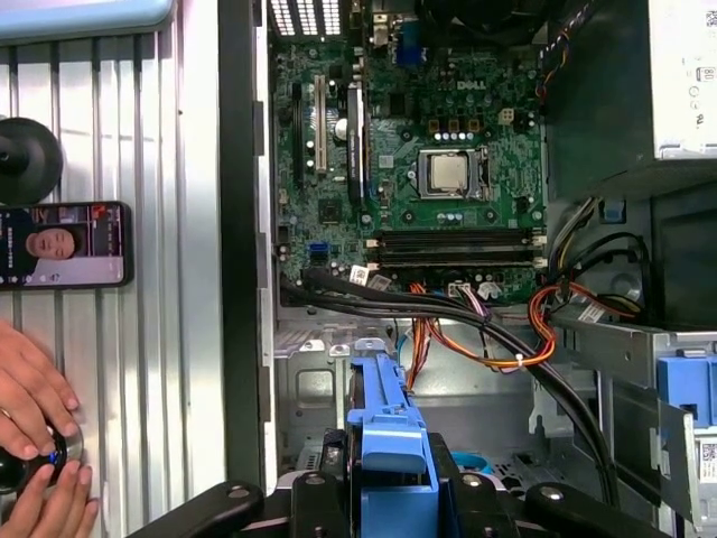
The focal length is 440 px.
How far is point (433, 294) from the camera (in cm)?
34.8
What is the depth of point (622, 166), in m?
0.298
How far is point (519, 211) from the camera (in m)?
0.403
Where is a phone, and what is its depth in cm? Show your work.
Pixel: (56, 246)
Edge pixels: (65, 204), (66, 288)
Size in the image = sqrt((66 - 65)^2 + (288 - 204)^2) = 84 px
Real size ≈ 7.8 cm
Depth = focal length * real size / size in the image = 440 * 7.8 / 84 = 40.9 cm
